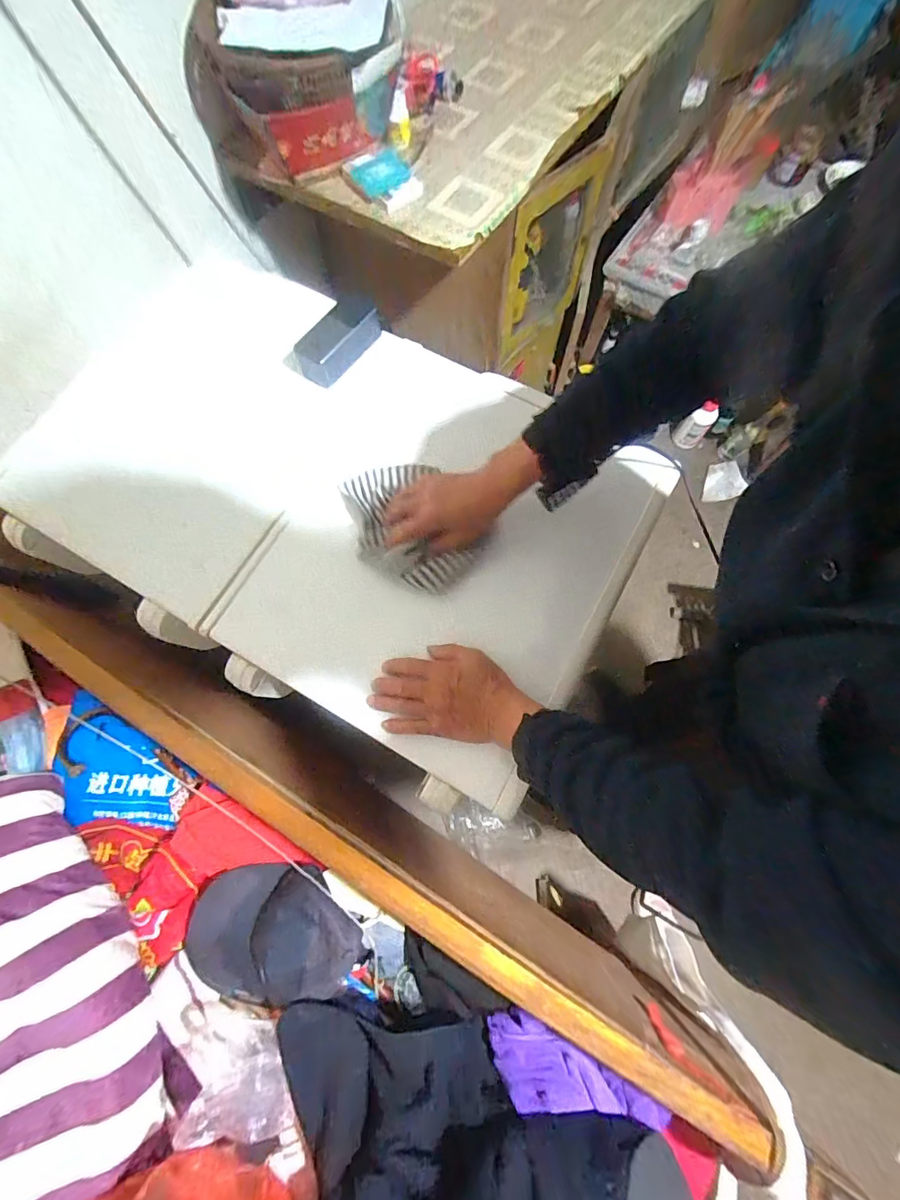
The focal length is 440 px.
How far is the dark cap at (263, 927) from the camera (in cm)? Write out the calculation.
Endpoints: (183, 947), (366, 948)
Physical size ≈ 25.2 cm
Size in pixels = sqrt((366 - 183)^2 + (948 - 947)^2) = 183 px
Distance = focal length * physical size / size in pixels = 440 * 25.2 / 183 = 60.6 cm
